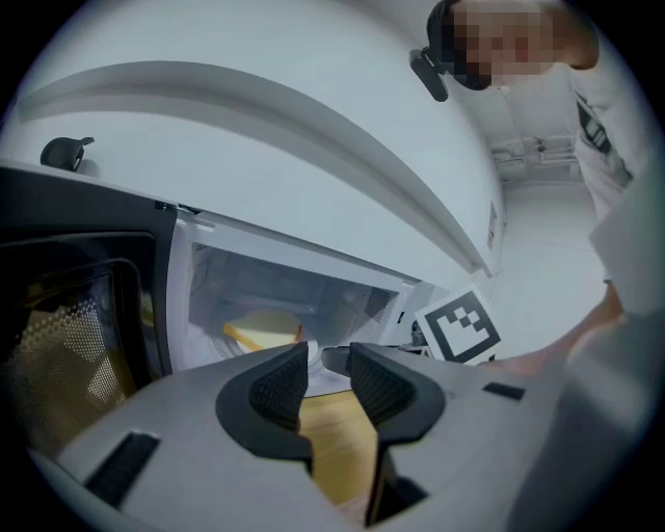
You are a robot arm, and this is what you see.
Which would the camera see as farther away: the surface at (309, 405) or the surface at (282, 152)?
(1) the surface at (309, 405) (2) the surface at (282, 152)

(2)

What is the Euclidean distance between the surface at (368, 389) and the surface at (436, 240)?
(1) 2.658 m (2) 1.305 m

(2)

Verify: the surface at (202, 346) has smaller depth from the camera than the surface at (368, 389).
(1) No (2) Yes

(1)

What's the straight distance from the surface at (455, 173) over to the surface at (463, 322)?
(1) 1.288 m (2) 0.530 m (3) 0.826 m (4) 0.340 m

(1)

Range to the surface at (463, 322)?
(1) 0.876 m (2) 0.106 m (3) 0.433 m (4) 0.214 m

(2)

